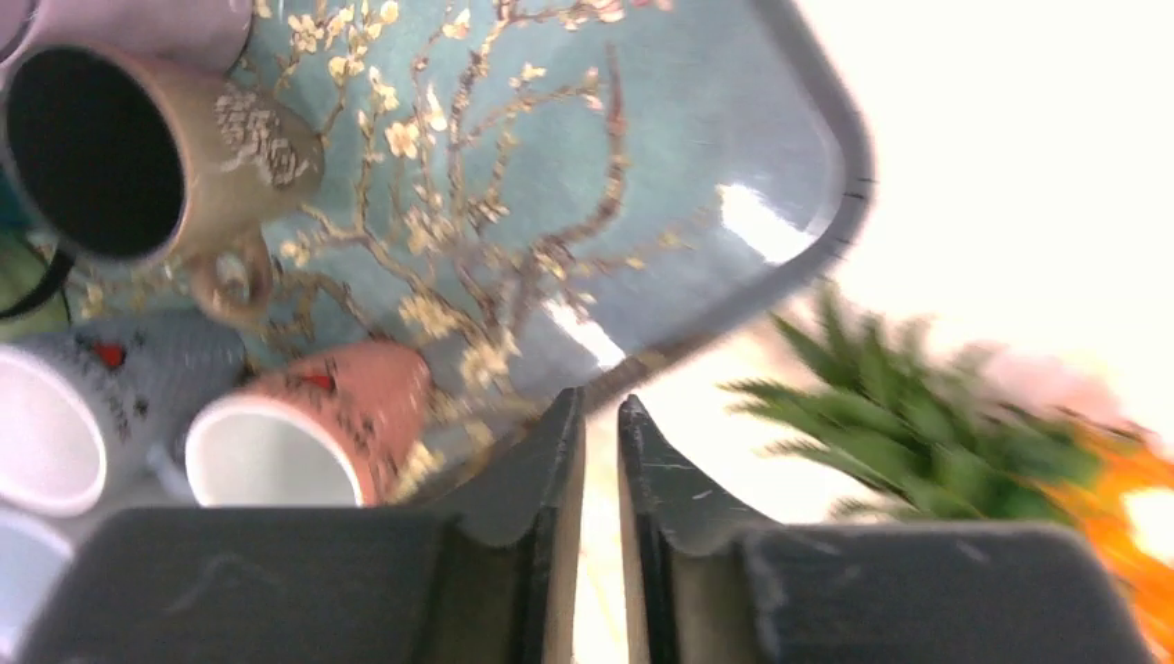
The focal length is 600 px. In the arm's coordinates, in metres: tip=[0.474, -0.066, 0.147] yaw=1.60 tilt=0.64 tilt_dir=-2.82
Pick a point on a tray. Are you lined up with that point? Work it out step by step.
Tray: pixel (629, 194)
Where the gripper would land, going straight down: (651, 311)
Offset right in the image ≈ -0.010 m
Offset up in the image ≈ 0.049 m
Image right, in the arm's axes = (cos(yaw), sin(yaw)) = (cos(1.60), sin(1.60)) = (-0.029, 1.000)
Image up, in the arm's axes = (-sin(yaw), cos(yaw)) = (-1.000, -0.029)
Move = offset right * image right + offset up * image up = -0.010 * (-0.029, 1.000) + 0.049 * (-1.000, -0.029) = (-0.049, -0.011) m
Target = tip + move = (0.474, -0.066) + (-0.049, -0.011) = (0.425, -0.077) m
Length of the move = sqrt((-0.049)^2 + (-0.011)^2) = 0.050 m
Lined up (within 0.02 m)? 0.050 >= 0.02, so no
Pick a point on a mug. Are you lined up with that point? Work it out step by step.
Mug: pixel (157, 158)
Where the gripper would land, going straight down: (651, 311)
Offset right in the image ≈ -0.161 m
Offset up in the image ≈ 0.062 m
Image right, in the arm's axes = (cos(yaw), sin(yaw)) = (cos(1.60), sin(1.60)) = (-0.029, 1.000)
Image up, in the arm's axes = (-sin(yaw), cos(yaw)) = (-1.000, -0.029)
Move = offset right * image right + offset up * image up = -0.161 * (-0.029, 1.000) + 0.062 * (-1.000, -0.029) = (-0.057, -0.163) m
Target = tip + move = (0.474, -0.066) + (-0.057, -0.163) = (0.417, -0.229) m
Length of the move = sqrt((-0.057)^2 + (-0.163)^2) = 0.173 m
Lined up (within 0.02 m)? 0.173 >= 0.02, so no
